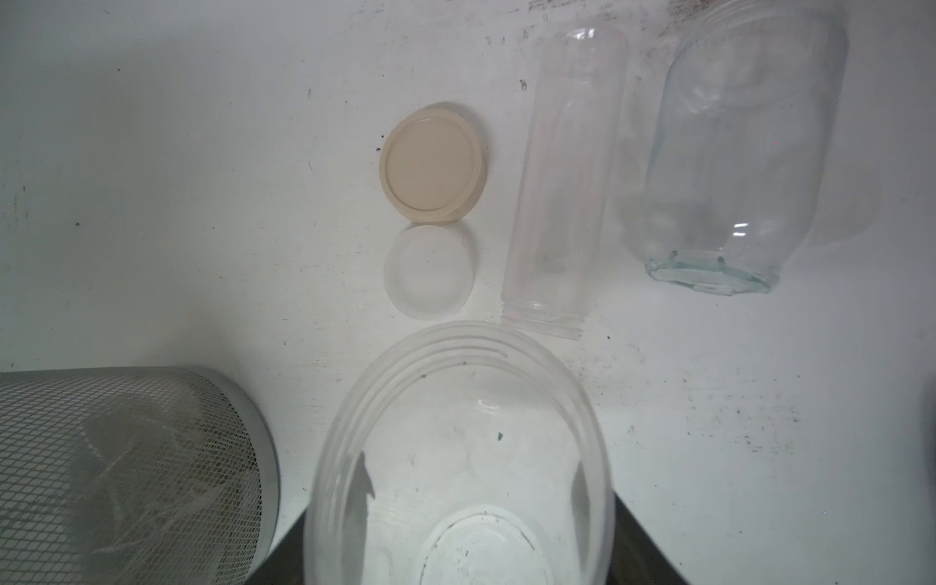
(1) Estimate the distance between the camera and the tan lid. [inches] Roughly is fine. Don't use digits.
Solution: Ten inches
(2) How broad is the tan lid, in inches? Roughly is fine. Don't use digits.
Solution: Three inches
